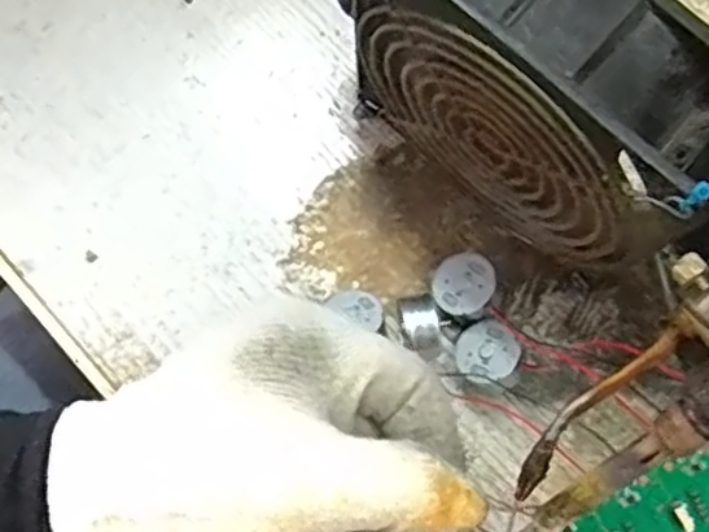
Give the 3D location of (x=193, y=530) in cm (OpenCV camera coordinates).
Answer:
(-4.1, 6.7, 20.7)

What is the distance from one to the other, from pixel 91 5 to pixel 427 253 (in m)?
0.17

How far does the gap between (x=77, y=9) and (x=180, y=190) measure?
0.09 meters

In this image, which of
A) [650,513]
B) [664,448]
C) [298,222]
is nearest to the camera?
[664,448]

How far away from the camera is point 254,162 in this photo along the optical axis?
12.73 inches

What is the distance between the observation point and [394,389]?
245mm

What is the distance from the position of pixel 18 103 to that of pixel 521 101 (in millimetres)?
210

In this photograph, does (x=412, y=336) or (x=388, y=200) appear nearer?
(x=412, y=336)

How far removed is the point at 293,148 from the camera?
32.6 cm

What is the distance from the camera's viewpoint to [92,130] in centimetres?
32.6

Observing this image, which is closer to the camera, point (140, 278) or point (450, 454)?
point (450, 454)

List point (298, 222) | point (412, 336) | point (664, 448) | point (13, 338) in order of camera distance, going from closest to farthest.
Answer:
point (664, 448), point (412, 336), point (298, 222), point (13, 338)

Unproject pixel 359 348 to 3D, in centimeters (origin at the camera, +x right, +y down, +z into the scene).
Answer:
(0.2, 2.5, 24.1)

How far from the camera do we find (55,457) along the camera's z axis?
0.22 metres

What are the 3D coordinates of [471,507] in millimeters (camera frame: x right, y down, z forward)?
(33, 68, 225)

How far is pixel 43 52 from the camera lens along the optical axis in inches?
12.97

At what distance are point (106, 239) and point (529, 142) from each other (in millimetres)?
170

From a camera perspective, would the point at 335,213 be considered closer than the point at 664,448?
No

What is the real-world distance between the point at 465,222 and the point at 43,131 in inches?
6.76

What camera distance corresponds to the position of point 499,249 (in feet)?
1.04

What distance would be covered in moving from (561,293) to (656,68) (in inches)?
4.76

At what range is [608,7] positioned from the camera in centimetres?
20.8

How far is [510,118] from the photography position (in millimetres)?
236
